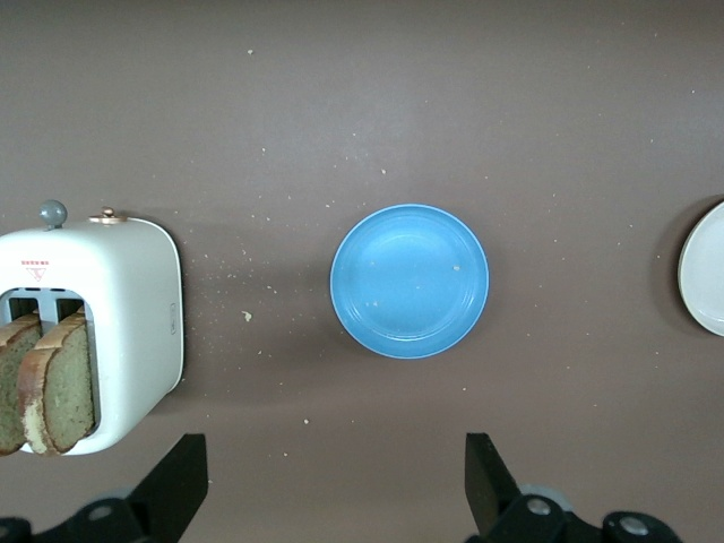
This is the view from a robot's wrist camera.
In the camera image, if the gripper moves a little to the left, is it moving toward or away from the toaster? toward
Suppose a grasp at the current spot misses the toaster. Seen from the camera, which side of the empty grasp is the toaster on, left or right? left
